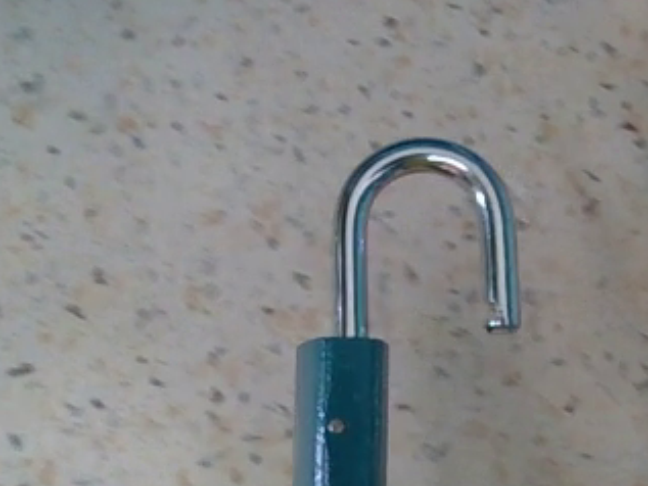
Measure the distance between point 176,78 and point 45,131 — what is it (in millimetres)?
27

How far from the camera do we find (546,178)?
0.521ft

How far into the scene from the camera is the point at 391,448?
0.145m

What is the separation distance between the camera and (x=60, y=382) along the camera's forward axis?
0.471 feet

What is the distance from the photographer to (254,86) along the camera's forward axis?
0.520ft

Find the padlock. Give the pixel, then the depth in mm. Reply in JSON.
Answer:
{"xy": [338, 448], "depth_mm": 86}

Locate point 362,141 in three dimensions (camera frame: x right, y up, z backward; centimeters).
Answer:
(0.8, 1.9, -15.8)

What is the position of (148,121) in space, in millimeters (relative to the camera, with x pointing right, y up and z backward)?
(-34, 23, -156)

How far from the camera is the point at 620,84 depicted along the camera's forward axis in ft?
0.540

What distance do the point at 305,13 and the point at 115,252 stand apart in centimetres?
6.0

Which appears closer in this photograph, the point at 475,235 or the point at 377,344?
the point at 377,344

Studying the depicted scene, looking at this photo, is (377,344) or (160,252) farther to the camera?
(160,252)

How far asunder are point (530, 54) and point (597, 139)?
0.87 inches

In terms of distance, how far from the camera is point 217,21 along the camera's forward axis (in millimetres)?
161

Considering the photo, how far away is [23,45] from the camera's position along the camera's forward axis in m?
0.157

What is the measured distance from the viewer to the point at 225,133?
156 mm

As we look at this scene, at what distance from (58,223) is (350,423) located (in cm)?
8.6
